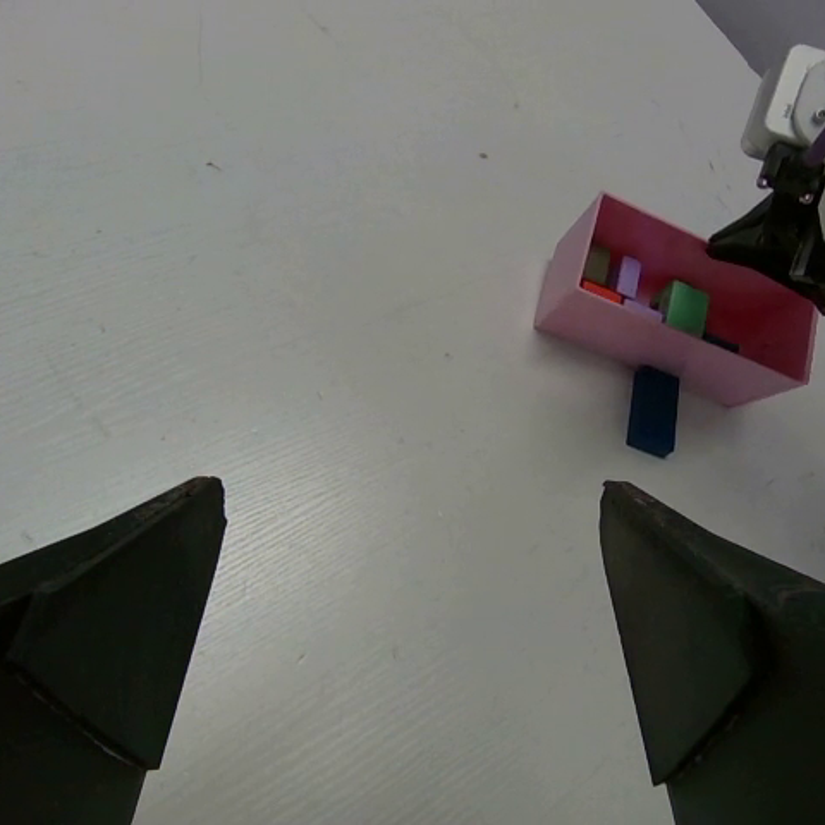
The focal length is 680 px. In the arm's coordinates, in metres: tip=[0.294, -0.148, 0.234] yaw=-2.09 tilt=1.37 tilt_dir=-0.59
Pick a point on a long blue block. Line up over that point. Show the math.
Long blue block: pixel (652, 415)
Going straight down, the gripper lands at: (279, 644)
Offset right in the image ≈ 0.231 m
Offset up in the image ≈ 0.158 m
Image right, in the arm's axes = (cos(yaw), sin(yaw)) = (cos(-2.09), sin(-2.09)) = (-0.496, -0.868)
Image up, in the arm's axes = (-sin(yaw), cos(yaw)) = (0.868, -0.496)
Move = offset right · image right + offset up · image up = 0.231 · (-0.496, -0.868) + 0.158 · (0.868, -0.496) = (0.023, -0.279) m
Goal = tip + move = (0.294, -0.148) + (0.023, -0.279) = (0.317, -0.427) m
Distance to move = √(0.023² + (-0.279)²) = 0.280 m
Lined up before moving (within 0.02 m)? 0.280 ≥ 0.02, so no
